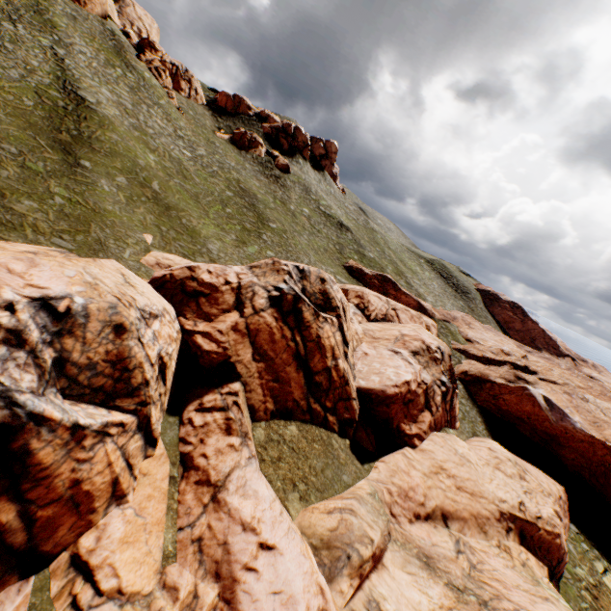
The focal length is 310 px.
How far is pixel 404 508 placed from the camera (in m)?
19.9

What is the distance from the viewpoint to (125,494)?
12.4 meters

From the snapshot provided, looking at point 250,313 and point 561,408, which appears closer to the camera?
point 250,313

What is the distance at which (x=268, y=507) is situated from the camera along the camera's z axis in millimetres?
14665

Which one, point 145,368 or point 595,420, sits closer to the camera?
point 145,368

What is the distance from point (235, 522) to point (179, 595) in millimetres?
2923

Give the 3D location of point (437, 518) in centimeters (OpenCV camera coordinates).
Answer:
(863, 1399, 2022)

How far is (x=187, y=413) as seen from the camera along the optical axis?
1671cm

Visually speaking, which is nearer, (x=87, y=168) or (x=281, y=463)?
(x=281, y=463)

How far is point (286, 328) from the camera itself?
21.1 metres

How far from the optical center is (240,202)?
135 feet

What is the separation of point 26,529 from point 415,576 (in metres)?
17.5

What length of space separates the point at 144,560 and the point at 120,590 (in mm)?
1037

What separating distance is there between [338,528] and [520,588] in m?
11.6

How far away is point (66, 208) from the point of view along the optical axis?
21.7m

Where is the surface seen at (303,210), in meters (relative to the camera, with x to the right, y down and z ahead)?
(-0.40, -16.38, 53.19)

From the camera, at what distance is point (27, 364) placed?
32.4 feet

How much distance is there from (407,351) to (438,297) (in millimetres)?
39406

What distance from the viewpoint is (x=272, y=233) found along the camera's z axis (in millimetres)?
39688

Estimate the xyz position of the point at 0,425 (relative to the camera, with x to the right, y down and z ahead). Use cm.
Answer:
(-843, 332, 853)

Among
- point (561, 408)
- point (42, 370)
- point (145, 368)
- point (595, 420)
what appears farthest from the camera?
point (595, 420)

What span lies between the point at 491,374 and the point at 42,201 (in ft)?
161

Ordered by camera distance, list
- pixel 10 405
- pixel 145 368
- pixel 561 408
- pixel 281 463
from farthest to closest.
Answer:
1. pixel 561 408
2. pixel 281 463
3. pixel 145 368
4. pixel 10 405
